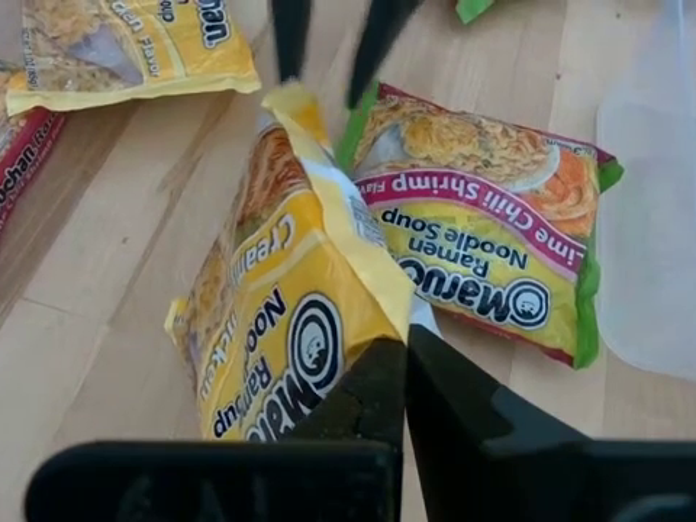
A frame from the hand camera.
Prompt: Check whether the distance from the camera to the spot at pixel x=400, y=229 exceeds 40 centimeters. Answer yes or no.
Response: no

Prompt: What depth does the camera see the spot at pixel x=460, y=84 at, in centimetres? Digits only.
Response: 29.2

Prompt: Estimate depth: the spot at pixel x=5, y=403. Answer in centimetres. Digits only.
Response: 19.7

Prompt: does the spot at pixel x=225, y=421 sit further than 20 centimeters away from the lens
Answer yes or no.
Response: no

Prompt: I want the one farther from the camera, the spot at pixel x=105, y=67 or the spot at pixel x=245, y=261.
Response: spot at pixel x=105, y=67

Prompt: Checking: how far is the spot at pixel x=105, y=67 from the spot at pixel x=25, y=174, in centimetres? Digits only.
Response: 6.8

